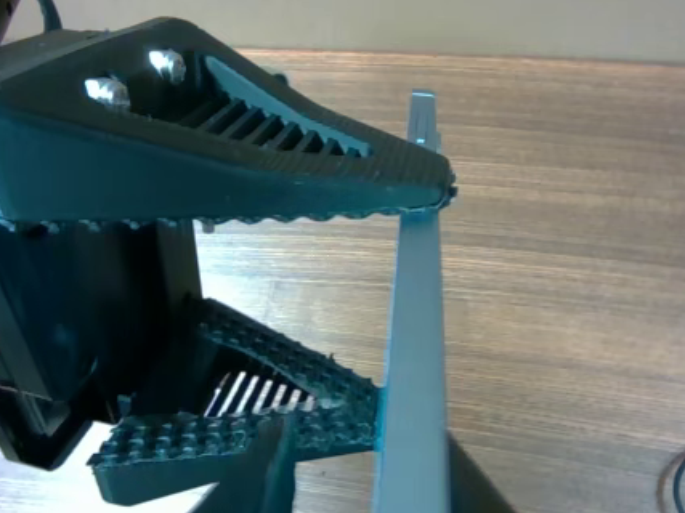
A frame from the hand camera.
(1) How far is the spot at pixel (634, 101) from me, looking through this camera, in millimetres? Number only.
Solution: 516
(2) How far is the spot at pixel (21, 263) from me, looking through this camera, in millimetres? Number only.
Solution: 102
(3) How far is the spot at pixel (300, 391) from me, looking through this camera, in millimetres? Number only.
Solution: 157
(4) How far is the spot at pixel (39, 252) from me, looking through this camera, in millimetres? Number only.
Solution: 105
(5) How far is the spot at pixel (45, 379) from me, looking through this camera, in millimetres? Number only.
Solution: 117
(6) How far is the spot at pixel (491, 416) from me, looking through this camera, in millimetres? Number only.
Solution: 404
